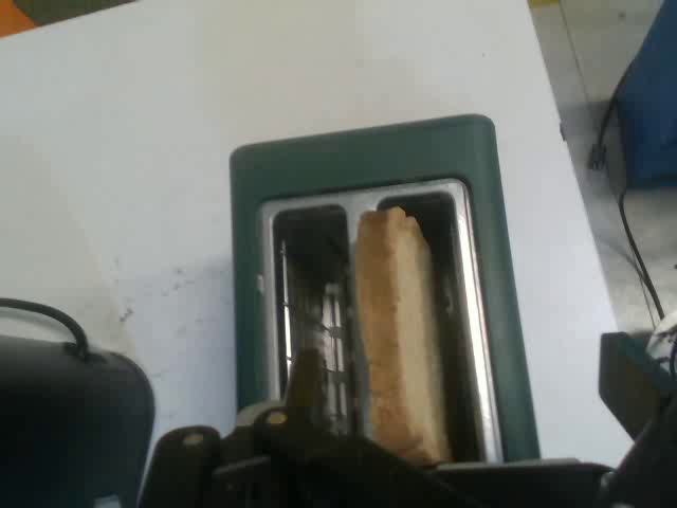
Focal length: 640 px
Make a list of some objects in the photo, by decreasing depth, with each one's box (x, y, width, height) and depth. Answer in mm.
blue box: [617, 0, 60, 187]; 859 mm
green toaster: [231, 115, 308, 347]; 296 mm
bread slice: [355, 207, 96, 258]; 228 mm

